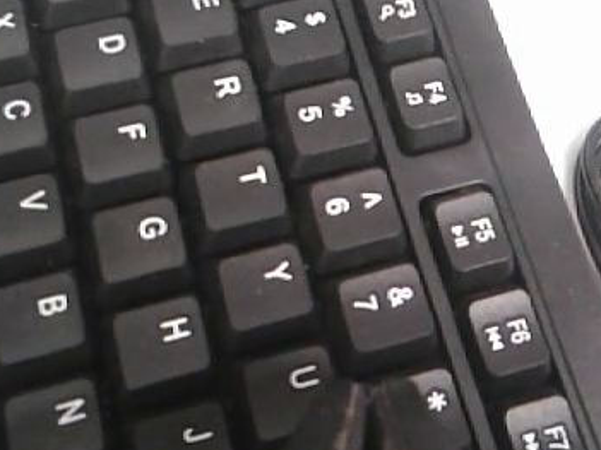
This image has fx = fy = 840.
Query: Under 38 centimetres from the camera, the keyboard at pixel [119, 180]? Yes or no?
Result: Yes.
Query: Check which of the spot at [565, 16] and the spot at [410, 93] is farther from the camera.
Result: The spot at [565, 16].
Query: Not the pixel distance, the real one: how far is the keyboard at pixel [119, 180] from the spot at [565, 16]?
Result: 10.9 centimetres.
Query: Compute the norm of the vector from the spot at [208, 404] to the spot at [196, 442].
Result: 0.6 centimetres.
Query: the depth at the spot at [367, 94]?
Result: 16.3 centimetres.
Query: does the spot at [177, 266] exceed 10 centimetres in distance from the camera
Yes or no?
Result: Yes.
